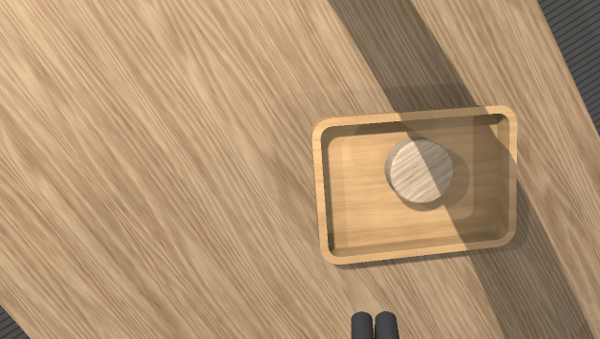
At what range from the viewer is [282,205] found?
13.06 inches

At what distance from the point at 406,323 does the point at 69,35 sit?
0.363 m

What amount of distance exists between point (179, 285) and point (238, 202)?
0.086 meters

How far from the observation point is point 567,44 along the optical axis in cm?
96.8

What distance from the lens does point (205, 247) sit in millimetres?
337

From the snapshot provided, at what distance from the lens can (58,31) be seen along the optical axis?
300mm

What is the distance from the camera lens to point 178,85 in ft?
1.017

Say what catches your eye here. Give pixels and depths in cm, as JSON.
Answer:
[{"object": "tray", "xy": [397, 222], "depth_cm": 33.5}, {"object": "cylinder", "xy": [418, 169], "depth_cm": 30.4}]

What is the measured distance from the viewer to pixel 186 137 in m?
0.318

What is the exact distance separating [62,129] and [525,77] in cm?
37.4

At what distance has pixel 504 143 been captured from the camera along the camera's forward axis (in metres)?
0.312

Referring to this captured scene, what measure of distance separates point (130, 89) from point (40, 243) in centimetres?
14.2

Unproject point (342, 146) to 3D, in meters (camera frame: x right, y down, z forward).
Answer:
(0.036, -0.019, 0.320)

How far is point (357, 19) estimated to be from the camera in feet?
0.996

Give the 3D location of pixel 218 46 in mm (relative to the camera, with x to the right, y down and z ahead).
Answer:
(-62, -95, 305)
